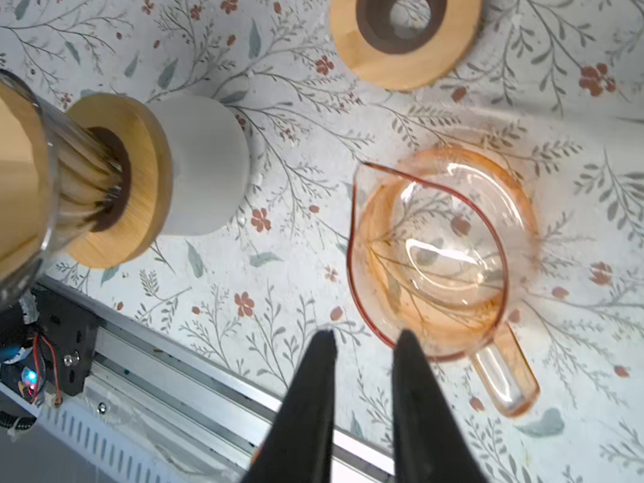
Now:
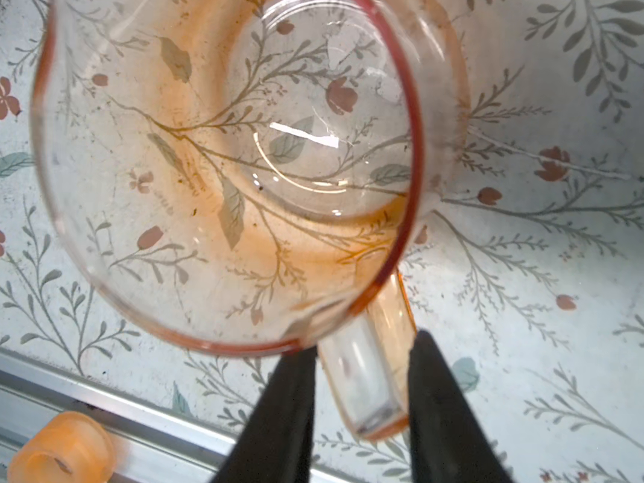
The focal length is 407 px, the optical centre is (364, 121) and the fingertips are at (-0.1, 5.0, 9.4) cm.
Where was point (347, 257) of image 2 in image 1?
[467, 330]
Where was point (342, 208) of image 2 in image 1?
[462, 297]
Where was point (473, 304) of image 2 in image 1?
[555, 368]
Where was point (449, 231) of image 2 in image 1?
[534, 315]
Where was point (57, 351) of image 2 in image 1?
[278, 383]
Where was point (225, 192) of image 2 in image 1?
[389, 282]
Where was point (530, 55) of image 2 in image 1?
[578, 204]
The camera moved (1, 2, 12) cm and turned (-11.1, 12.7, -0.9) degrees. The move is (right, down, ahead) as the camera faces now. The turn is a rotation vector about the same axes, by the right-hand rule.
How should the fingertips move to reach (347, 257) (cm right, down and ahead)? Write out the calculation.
Match in image 1: (467, 330)
Lens distortion: small, but non-square pixels can throw off triangulation
Depth by eye ≈ 15.8 cm
Right of the camera ≈ -0.7 cm
Down from the camera ≈ 5.0 cm
From the fingertips = (right, down, depth) - fingertips = (-0.7, 5.0, 15.8) - (-0.1, 5.0, 9.4) = (-0.6, 0.0, 6.4) cm
Between the fingers? no
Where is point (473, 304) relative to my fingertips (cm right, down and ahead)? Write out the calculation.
Match in image 1: (555, 368)
Lens distortion: small, but non-square pixels can throw off triangulation
Depth by eye ≈ 15.8 cm
Right of the camera ≈ 4.2 cm
Down from the camera ≈ 6.7 cm
From the fingertips = (right, down, depth) - fingertips = (4.2, 6.7, 15.8) - (-0.1, 5.0, 9.4) = (4.3, 1.7, 6.4) cm
Between the fingers? no
